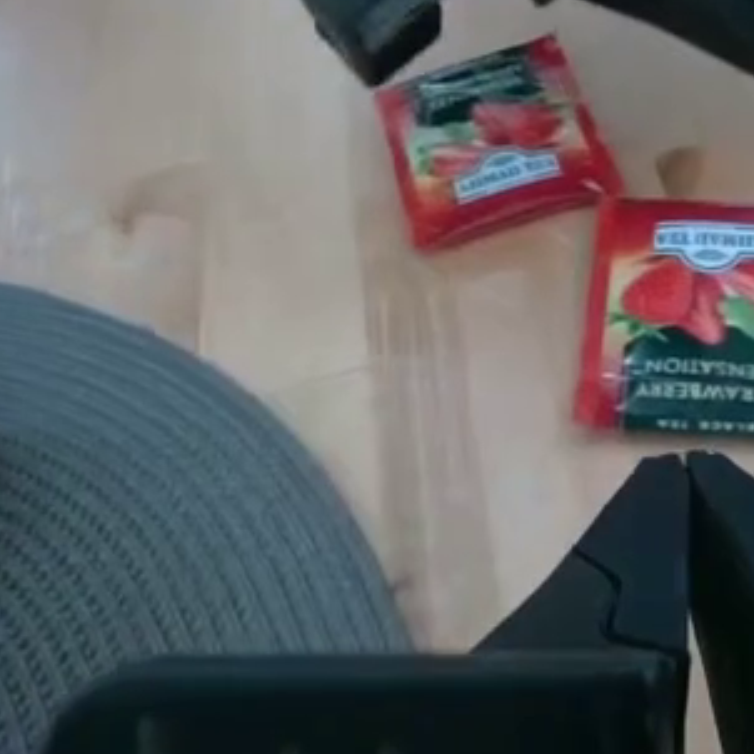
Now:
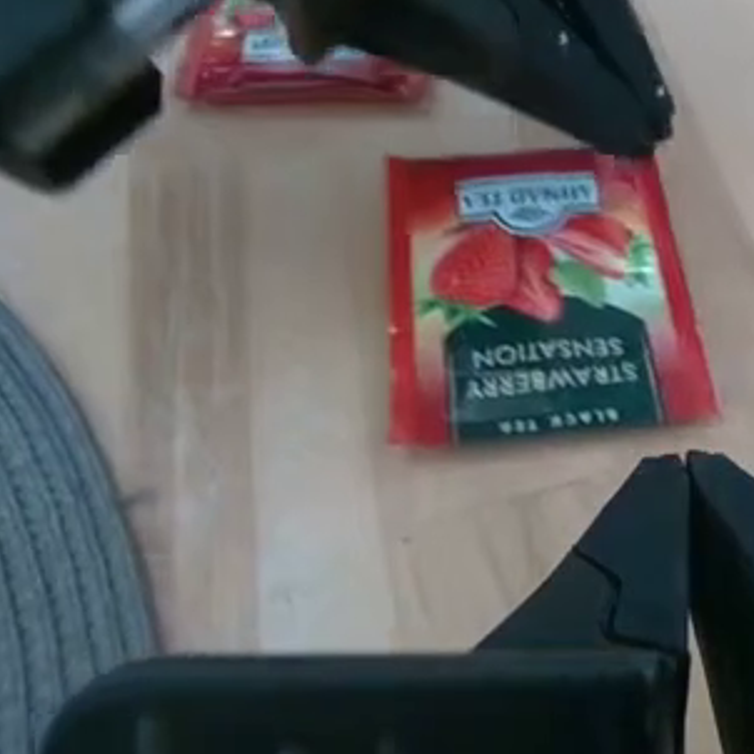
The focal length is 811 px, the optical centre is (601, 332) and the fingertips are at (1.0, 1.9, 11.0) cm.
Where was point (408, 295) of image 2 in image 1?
[602, 308]
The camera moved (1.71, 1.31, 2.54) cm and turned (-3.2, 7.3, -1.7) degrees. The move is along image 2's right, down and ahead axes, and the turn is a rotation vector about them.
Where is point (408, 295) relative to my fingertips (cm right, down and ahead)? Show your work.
Same point in image 1: (602, 308)
Lens distortion: small
Corrected for the turn = (602, 308) rotated by (3.2, -7.3, 1.7) degrees = (499, 261)
Shift in x = 499 - 408 = 91 px
Pixels from centre = 499 - 601 = -102 px
Depth = (focal length * move right - pixels from centre * move ahead) / shift = (811 * 1.71 - (-102) * 2.54) / 91 = (1386.81 - (-259.08)) / 91 = 1645.89 / 91 = 18.1 cm
Right of the camera = (x - centre x) * depth / focal length = (408 - 601) * 18.1 / 811 = -4.3 cm
Down from the camera = (y - centre y) * depth / focal length = (295 - 332) * 18.1 / 811 = -0.8 cm
Offset = (right, down, depth) - fingertips = (-4.3, -0.8, 18.1) - (1.0, 1.9, 11.0) = (-5.3, -2.7, 7.1) cm
Would the fingertips close on that exact spot? no
